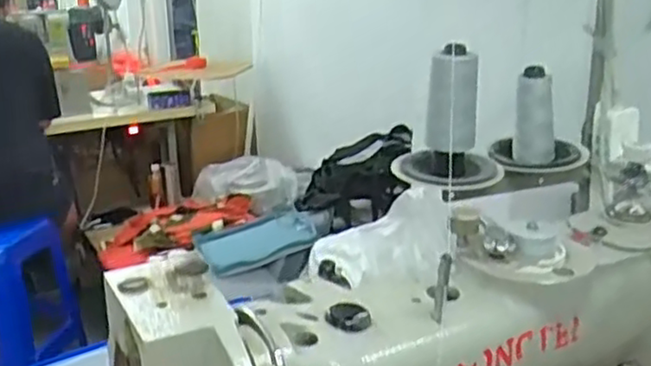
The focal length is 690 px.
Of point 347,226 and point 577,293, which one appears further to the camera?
point 347,226

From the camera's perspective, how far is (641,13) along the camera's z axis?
1.493 meters

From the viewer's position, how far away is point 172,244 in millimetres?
2070

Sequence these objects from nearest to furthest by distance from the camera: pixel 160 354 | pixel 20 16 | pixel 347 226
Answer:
1. pixel 160 354
2. pixel 347 226
3. pixel 20 16

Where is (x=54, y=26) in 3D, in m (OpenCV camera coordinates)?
(-1.008, -0.583, 2.574)

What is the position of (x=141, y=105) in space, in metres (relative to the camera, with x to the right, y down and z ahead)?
(-0.766, -0.320, 2.875)

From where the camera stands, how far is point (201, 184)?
2.553m

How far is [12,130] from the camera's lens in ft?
7.210

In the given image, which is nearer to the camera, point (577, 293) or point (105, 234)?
point (577, 293)

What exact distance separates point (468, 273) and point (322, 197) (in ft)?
5.407

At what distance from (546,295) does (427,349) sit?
0.083 meters

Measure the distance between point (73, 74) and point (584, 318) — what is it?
259.9 cm

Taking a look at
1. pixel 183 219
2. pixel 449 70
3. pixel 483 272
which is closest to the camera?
pixel 483 272

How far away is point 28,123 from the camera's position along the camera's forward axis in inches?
86.76

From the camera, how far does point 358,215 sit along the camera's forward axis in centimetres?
193.1

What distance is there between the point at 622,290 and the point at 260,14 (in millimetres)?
2649

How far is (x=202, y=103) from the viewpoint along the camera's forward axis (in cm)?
281.9

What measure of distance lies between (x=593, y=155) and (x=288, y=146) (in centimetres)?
200.6

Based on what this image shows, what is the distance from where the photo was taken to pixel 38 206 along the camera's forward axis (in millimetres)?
2246

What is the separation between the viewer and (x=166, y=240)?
6.918 ft

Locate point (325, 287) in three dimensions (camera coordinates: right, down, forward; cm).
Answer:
(0.0, 5.9, 39.1)

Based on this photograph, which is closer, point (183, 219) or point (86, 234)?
point (183, 219)

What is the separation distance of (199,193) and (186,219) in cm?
44.5
